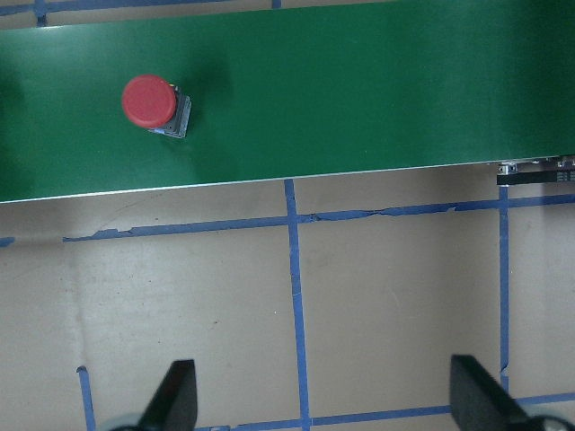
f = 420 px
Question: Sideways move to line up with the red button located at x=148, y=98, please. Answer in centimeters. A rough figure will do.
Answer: 12 left

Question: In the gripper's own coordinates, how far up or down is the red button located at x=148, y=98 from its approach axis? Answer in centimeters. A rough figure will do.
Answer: 13 up

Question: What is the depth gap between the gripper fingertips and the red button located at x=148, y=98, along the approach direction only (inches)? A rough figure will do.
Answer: 6

